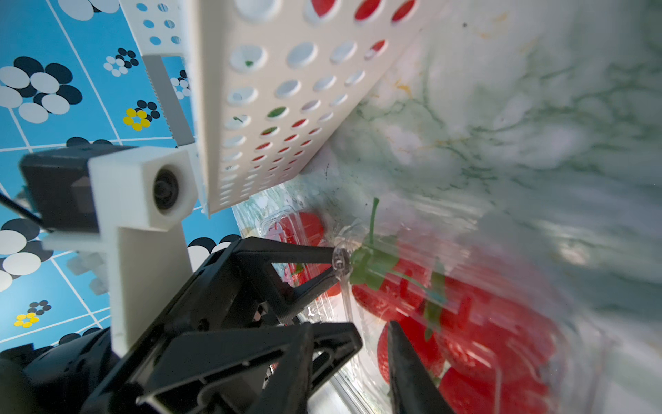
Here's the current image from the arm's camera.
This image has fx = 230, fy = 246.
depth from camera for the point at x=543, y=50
Around 66 mm
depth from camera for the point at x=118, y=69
Around 494 mm
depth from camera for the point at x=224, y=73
Around 57 mm
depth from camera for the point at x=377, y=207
Around 139 mm
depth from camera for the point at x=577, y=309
Around 78 mm
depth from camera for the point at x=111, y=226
Around 92 mm
